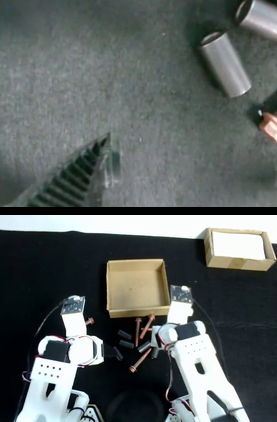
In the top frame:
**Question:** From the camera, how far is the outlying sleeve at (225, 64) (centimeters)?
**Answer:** 17.5 cm

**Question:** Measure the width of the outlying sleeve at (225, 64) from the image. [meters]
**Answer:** 0.016 m

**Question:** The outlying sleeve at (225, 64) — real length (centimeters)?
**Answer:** 3.6 cm

